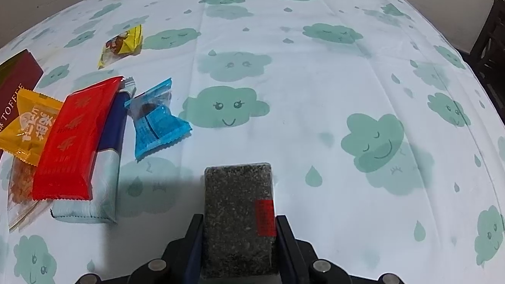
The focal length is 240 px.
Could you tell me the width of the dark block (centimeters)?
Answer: 3.3cm
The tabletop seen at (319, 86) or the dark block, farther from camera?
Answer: The tabletop
